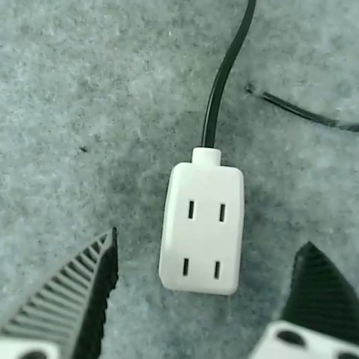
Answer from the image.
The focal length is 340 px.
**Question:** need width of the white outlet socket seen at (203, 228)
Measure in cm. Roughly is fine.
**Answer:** 3 cm

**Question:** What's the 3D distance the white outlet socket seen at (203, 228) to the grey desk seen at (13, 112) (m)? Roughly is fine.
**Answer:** 0.10 m

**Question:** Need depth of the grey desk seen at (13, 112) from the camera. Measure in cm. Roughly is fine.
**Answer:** 15 cm

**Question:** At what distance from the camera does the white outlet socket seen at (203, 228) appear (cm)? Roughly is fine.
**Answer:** 12 cm

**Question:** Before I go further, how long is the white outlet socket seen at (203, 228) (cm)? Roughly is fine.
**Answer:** 5 cm

